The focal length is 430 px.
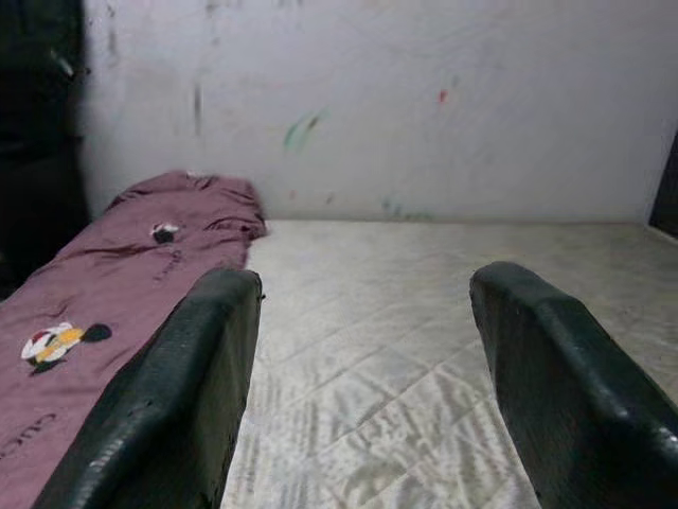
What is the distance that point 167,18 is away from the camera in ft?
3.855

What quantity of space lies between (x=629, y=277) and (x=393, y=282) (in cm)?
57.6

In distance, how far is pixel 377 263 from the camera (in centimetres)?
108.8

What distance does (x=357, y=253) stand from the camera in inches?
44.62

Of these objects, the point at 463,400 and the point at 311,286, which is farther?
the point at 311,286

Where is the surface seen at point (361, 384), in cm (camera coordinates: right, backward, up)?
(3.6, -69.3, -21.8)

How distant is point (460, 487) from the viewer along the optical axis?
20.84 inches

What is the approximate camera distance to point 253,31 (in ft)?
3.891

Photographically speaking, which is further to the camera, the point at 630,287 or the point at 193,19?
the point at 193,19

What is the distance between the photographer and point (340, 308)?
0.896m

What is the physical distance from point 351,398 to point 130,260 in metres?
0.650

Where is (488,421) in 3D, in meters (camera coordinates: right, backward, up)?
(0.218, -0.626, -0.252)

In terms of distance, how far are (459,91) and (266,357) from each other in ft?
3.054

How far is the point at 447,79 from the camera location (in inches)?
48.17

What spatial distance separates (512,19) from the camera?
1.163 meters

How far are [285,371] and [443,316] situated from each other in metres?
0.344

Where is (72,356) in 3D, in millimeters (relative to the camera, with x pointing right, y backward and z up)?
(-451, -726, -182)

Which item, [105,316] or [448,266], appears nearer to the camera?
[105,316]

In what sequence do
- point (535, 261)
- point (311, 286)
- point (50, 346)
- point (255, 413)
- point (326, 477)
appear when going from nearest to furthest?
1. point (326, 477)
2. point (255, 413)
3. point (50, 346)
4. point (311, 286)
5. point (535, 261)

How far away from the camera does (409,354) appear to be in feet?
2.503

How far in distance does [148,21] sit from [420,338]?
1104mm

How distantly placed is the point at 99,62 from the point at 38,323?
0.790m

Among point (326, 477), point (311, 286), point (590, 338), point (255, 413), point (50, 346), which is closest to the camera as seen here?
point (590, 338)
